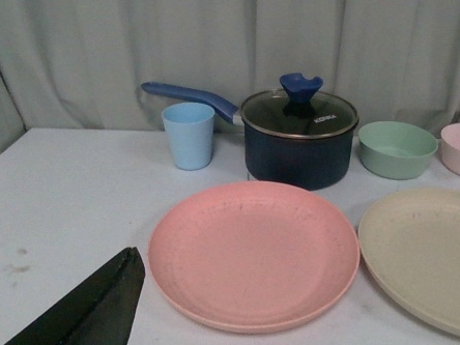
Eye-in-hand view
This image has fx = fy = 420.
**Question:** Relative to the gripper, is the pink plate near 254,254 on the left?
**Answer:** yes

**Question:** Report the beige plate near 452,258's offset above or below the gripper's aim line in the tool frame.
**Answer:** 25.2 centimetres down

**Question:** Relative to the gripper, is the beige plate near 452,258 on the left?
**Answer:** no

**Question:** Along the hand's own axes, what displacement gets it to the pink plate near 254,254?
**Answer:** 1.9 centimetres left, 24.9 centimetres down, 27.4 centimetres forward

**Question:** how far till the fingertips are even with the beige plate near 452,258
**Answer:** 26.9 centimetres

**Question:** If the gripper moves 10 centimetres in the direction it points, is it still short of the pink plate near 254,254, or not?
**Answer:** yes

